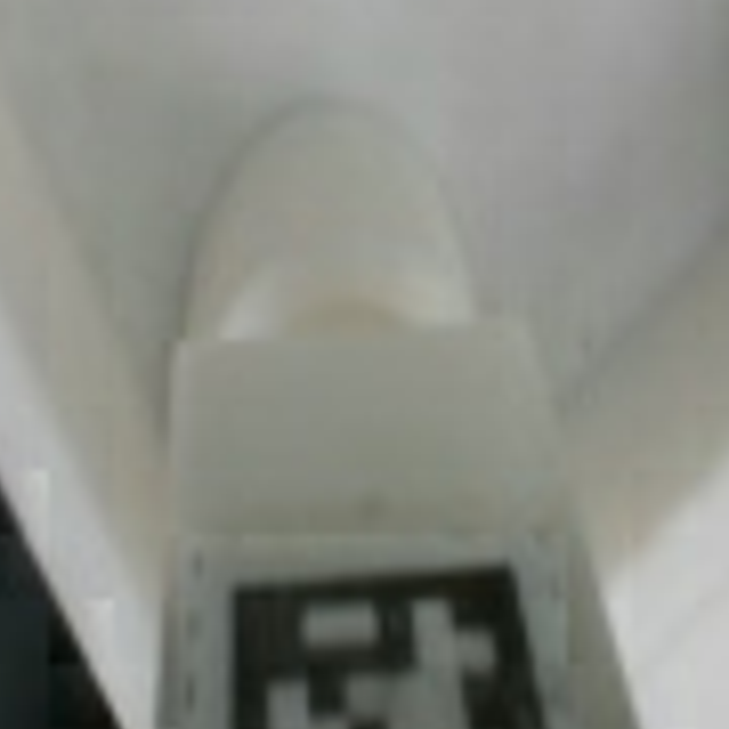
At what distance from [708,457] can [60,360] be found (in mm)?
64

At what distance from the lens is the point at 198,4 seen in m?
0.136

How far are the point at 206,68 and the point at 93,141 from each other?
1.3 cm

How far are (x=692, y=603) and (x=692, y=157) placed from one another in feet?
0.104

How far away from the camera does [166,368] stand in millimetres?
145

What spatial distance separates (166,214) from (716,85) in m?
0.061

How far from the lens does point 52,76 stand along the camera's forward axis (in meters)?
0.136

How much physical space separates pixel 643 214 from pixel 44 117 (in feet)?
0.219

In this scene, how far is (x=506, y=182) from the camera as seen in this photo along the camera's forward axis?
0.144 m

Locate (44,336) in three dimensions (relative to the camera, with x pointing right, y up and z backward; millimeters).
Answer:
(-31, 2, -123)

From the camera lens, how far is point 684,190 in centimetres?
14.6

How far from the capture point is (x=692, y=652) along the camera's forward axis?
0.128m

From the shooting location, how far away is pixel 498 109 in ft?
0.465

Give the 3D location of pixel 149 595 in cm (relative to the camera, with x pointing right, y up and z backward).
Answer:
(-2.1, -1.3, -12.4)

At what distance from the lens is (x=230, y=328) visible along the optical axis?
125 mm

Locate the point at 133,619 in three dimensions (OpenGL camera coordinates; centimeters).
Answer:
(-2.2, -1.4, -12.2)

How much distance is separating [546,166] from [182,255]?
41 mm

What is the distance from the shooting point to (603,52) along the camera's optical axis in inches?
5.57
